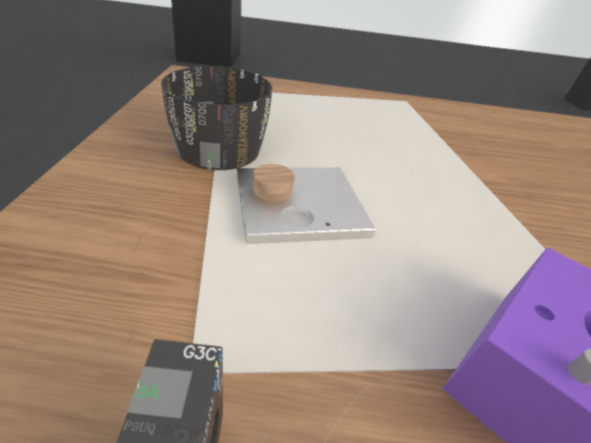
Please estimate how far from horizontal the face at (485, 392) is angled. 90°
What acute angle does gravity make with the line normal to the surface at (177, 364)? 0°
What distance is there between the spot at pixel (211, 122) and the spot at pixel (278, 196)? 3.6 inches
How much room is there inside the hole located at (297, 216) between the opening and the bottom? 0.2 inches
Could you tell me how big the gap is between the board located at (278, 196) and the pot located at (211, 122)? 0.5 inches
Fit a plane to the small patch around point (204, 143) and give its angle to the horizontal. 82°
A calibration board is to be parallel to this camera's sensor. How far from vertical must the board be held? 40°
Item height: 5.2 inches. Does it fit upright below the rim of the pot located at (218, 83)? No
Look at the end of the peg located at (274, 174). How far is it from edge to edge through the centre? 1.5 inches
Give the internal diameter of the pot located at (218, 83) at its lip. 4.2 inches
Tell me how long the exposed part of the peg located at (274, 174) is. 0.6 inches
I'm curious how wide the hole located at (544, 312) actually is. 0.4 inches
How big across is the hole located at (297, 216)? 1.1 inches
